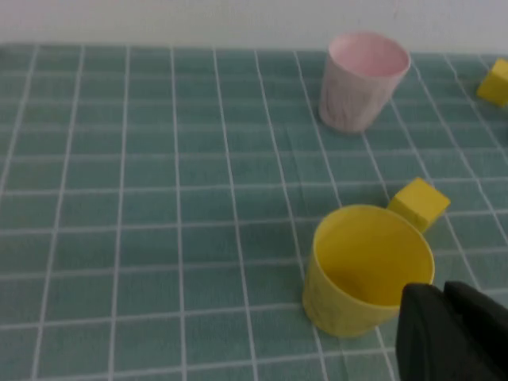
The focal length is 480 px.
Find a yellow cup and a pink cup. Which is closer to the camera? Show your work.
Yellow cup: pixel (369, 252), depth ≈ 36.8 cm
Pink cup: pixel (367, 63), depth ≈ 50.8 cm
Compare the depths: 36.8 < 50.8
Closer to the camera: yellow cup
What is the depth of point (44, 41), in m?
0.563
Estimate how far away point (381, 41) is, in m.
0.493
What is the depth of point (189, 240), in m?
0.408
